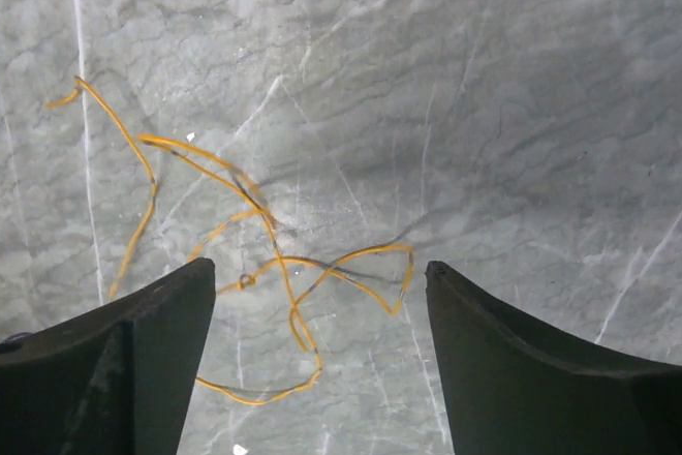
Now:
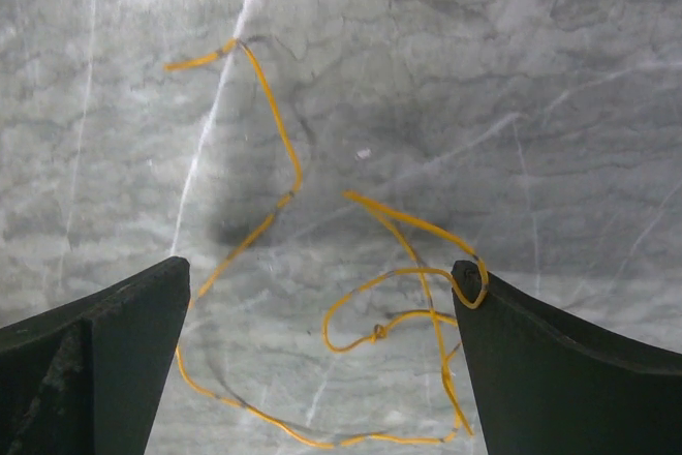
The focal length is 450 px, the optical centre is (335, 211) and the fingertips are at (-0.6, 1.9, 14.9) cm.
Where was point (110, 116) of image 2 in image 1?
[27, 151]
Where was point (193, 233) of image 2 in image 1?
[104, 228]
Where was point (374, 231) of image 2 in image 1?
[223, 197]
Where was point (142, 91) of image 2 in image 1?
[40, 128]
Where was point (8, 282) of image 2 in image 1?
[3, 296]
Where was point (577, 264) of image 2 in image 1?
[385, 190]
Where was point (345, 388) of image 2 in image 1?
[256, 344]
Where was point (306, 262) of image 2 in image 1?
[185, 234]
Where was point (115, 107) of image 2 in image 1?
[28, 143]
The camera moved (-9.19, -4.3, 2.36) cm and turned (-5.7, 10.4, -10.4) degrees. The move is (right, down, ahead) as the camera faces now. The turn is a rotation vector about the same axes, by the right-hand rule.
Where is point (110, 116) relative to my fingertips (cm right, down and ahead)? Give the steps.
In image 1: (27, 151)
Lens distortion: small
Corrected for the turn = (27, 151) rotated by (5.7, -10.4, 10.4) degrees = (-98, 17)
Disparity in x = -98 − 110 = -208 px
Pixels from centre = -98 − 335 = -433 px
Depth = (focal length × move right − pixels from centre × move ahead) ÷ disparity = (450 × (-9.19) − (-433) × 2.36) ÷ (-208) = (-4135.5 − (-1021.88)) ÷ (-208) = -3113.62 ÷ (-208) = 15.0 cm
Right of the camera = (x − centre x) × depth ÷ focal length = (110 − 335) × 15.0 ÷ 450 = -7.5 cm
Down from the camera = (y − centre y) × depth ÷ focal length = (116 − 211) × 15.0 ÷ 450 = -3.2 cm
From the fingertips = (right, down, depth) − fingertips = (-7.5, -3.2, 15.0) − (-0.6, 1.9, 14.9) = (-6.9, -5.1, 0.1) cm
Between the fingers? no
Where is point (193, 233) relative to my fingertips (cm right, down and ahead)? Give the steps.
In image 1: (104, 228)
Lens distortion: small
Corrected for the turn = (104, 228) rotated by (5.7, -10.4, 10.4) degrees = (-8, 127)
Disparity in x = -8 − 193 = -201 px
Pixels from centre = -8 − 335 = -343 px
Depth = (focal length × move right − pixels from centre × move ahead) ÷ disparity = (450 × (-9.19) − (-343) × 2.36) ÷ (-201) = (-4135.5 − (-809.48)) ÷ (-201) = -3326.02 ÷ (-201) = 16.5 cm
Right of the camera = (x − centre x) × depth ÷ focal length = (193 − 335) × 16.5 ÷ 450 = -5.2 cm
Down from the camera = (y − centre y) × depth ÷ focal length = (233 − 211) × 16.5 ÷ 450 = 0.8 cm
From the fingertips = (right, down, depth) − fingertips = (-5.2, 0.8, 16.5) − (-0.6, 1.9, 14.9) = (-4.6, -1.1, 1.6) cm
Between the fingers? no
